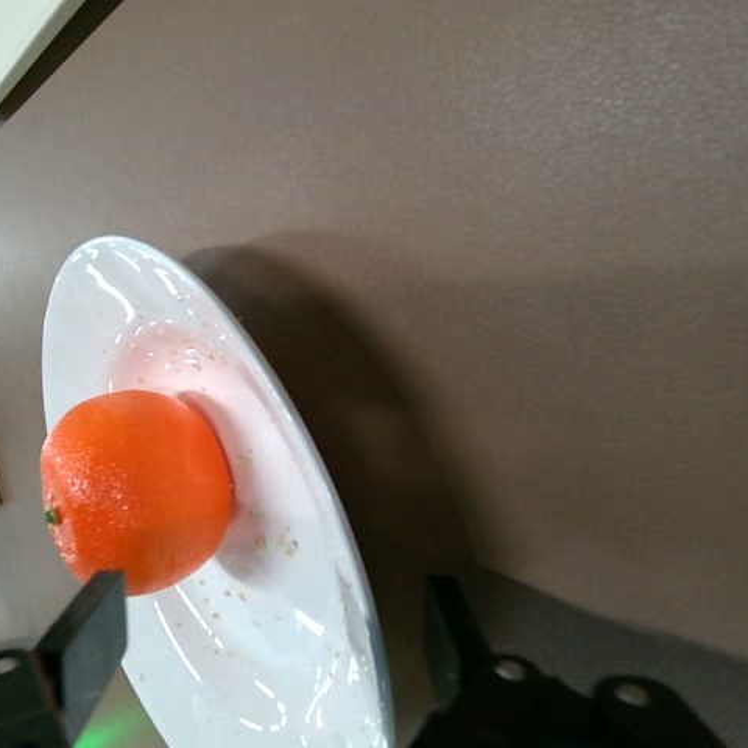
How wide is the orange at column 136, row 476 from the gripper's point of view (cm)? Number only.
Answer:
6.3
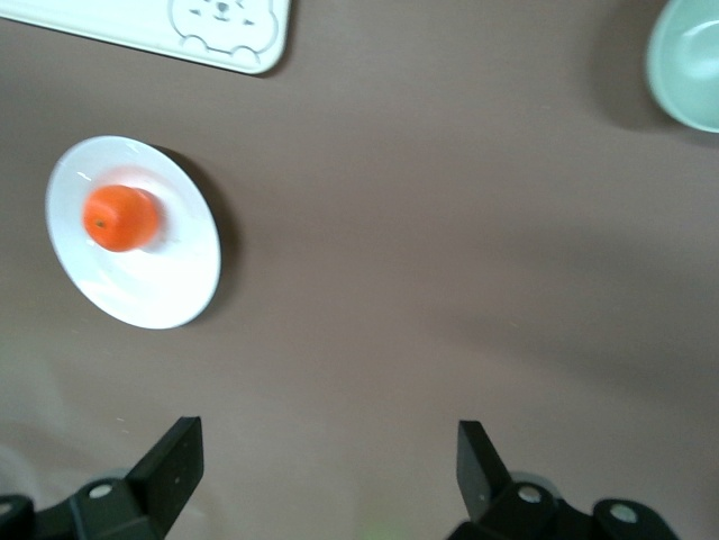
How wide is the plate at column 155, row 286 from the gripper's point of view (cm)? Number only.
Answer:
22.9
